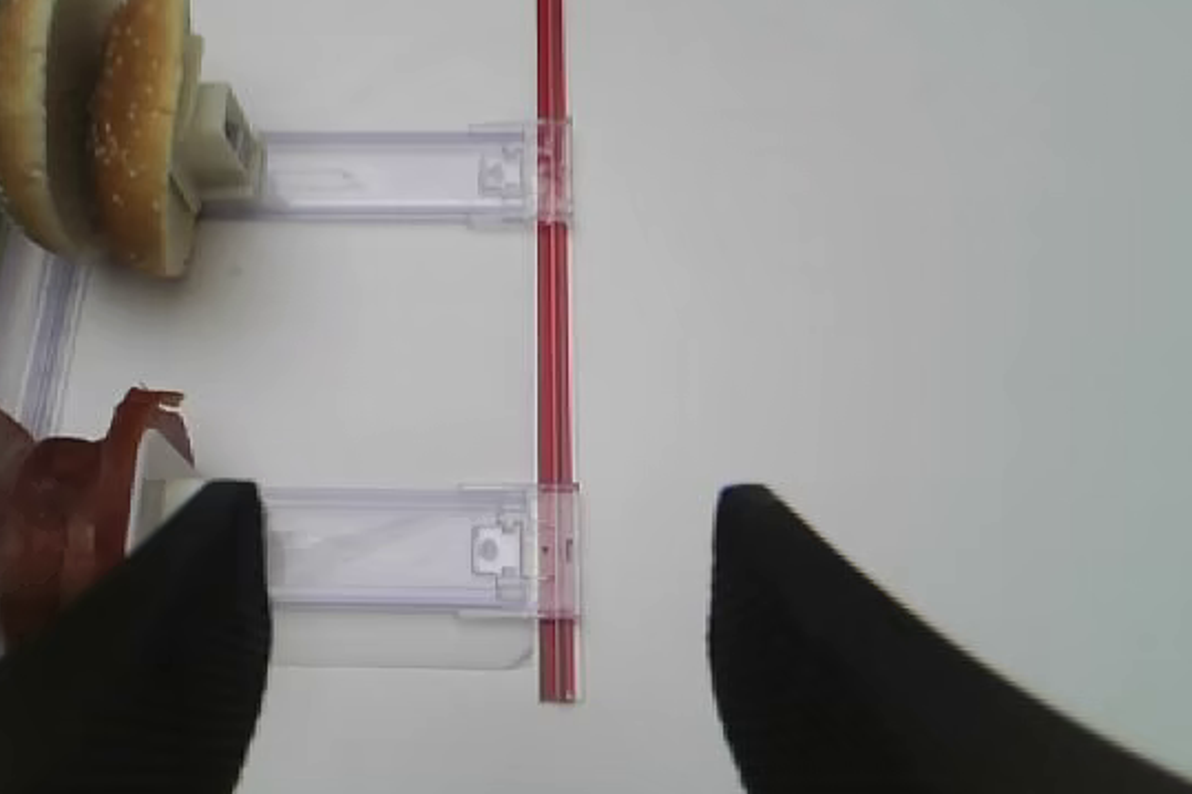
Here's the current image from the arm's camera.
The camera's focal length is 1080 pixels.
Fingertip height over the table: 205 mm.
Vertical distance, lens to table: 327 mm.
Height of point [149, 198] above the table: 67 mm.
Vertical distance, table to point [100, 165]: 63 mm.
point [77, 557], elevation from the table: 55 mm.
